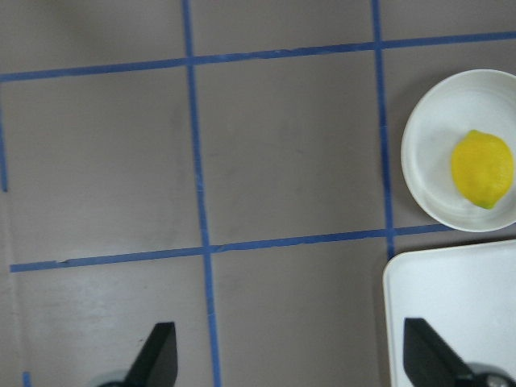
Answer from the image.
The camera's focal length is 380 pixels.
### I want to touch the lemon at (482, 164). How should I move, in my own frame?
Head 24.3 centimeters right, 6.0 centimeters up and 27.8 centimeters forward.

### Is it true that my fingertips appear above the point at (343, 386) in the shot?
Yes.

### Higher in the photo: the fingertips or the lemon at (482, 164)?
In the photo, the lemon at (482, 164) appears higher than the fingertips.

